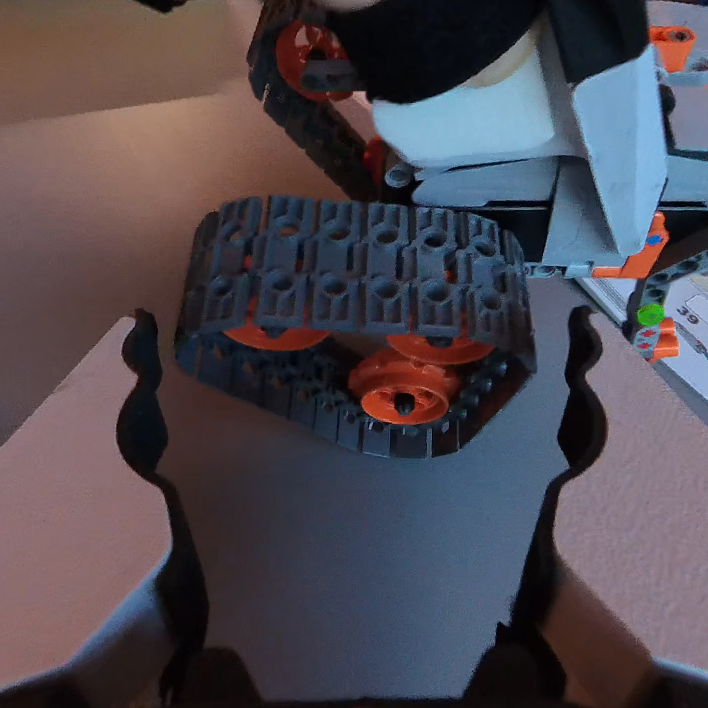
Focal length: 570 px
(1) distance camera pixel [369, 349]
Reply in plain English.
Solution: 9 in or so.
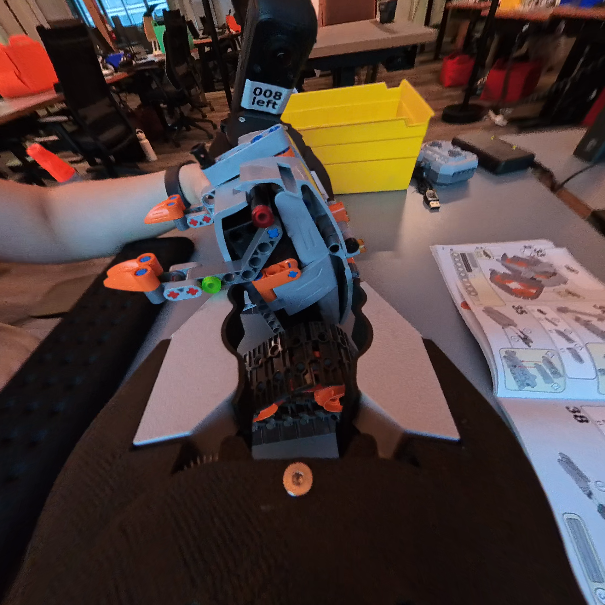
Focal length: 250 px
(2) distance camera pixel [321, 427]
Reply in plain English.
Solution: 7 in or so.
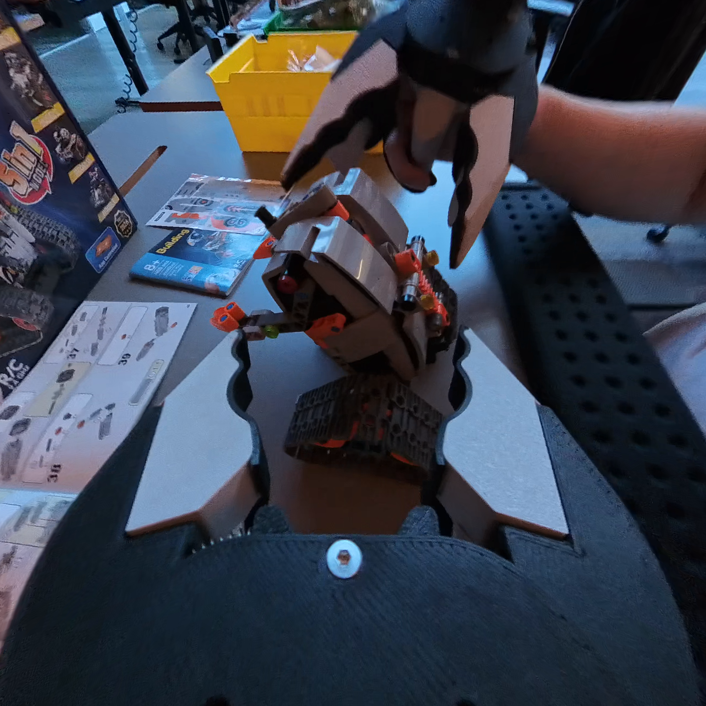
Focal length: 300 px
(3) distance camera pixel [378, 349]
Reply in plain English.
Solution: 6 in or so.
